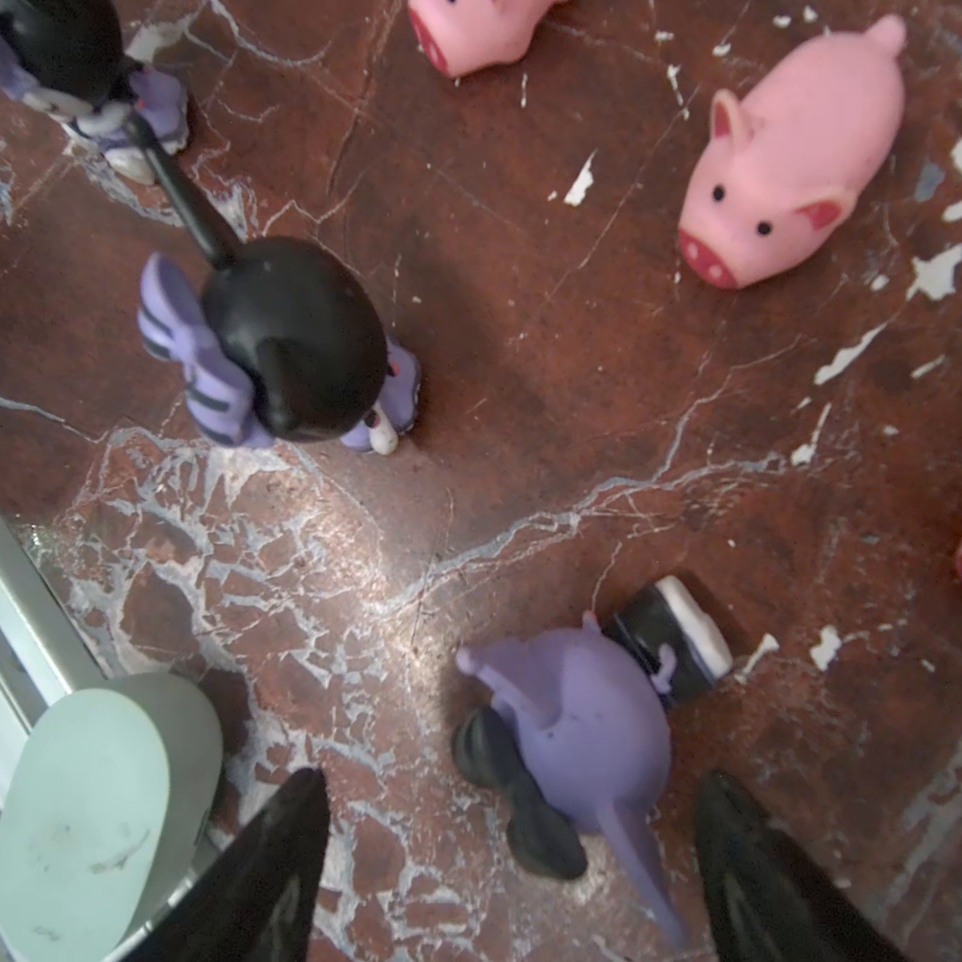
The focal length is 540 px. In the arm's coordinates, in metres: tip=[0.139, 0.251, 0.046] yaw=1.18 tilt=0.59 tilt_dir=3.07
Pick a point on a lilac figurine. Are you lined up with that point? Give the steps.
Lilac figurine: at (569, 739)
Spot straight below the gripper: (497, 794)
Offset right in the picture ≈ 0.012 m
Offset up in the picture ≈ 0.009 m
Picture right, in the arm's axes = (cos(yaw), sin(yaw)) = (cos(1.18), sin(1.18)) = (0.381, 0.925)
Picture up, in the arm's axes = (-sin(yaw), cos(yaw)) = (-0.925, 0.381)
Move = offset right · picture right + offset up · picture up = 0.012 · (0.381, 0.925) + 0.009 · (-0.925, 0.381) = (-0.004, 0.015) m
Target = tip + move = (0.139, 0.251) + (-0.004, 0.015) = (0.135, 0.266) m
Length of the move = √((-0.004)² + 0.015²) = 0.016 m
Lined up (within 0.02 m)? 0.016 < 0.02, so yes
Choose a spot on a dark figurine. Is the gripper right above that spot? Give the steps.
Dark figurine: at (292, 362)
Spot straight below the gripper: (497, 794)
Offset right in the picture ≈ -0.030 m
Offset up in the picture ≈ 0.069 m
Picture right, in the arm's axes = (cos(yaw), sin(yaw)) = (cos(1.18), sin(1.18)) = (0.381, 0.925)
Picture up, in the arm's axes = (-sin(yaw), cos(yaw)) = (-0.925, 0.381)
Move = offset right · picture right + offset up · picture up = -0.030 · (0.381, 0.925) + 0.069 · (-0.925, 0.381) = (-0.075, -0.001) m
Target = tip + move = (0.139, 0.251) + (-0.075, -0.001) = (0.064, 0.250) m
Length of the move = √((-0.075)² + (-0.001)²) = 0.075 m
Lined up (within 0.02 m)? 0.075 ≥ 0.02, so no
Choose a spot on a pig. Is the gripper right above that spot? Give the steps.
Pig: at (473, 34)
Spot straight below the gripper: (497, 794)
Offset right in the picture ≈ -0.010 m
Offset up in the picture ≈ 0.152 m
Picture right, in the arm's axes = (cos(yaw), sin(yaw)) = (cos(1.18), sin(1.18)) = (0.381, 0.925)
Picture up, in the arm's axes = (-sin(yaw), cos(yaw)) = (-0.925, 0.381)
Move = offset right · picture right + offset up · picture up = -0.010 · (0.381, 0.925) + 0.152 · (-0.925, 0.381) = (-0.144, 0.049) m
Target = tip + move = (0.139, 0.251) + (-0.144, 0.049) = (-0.005, 0.300) m
Length of the move = √((-0.144)² + 0.049²) = 0.152 m
Lined up (within 0.02 m)? 0.152 ≥ 0.02, so no
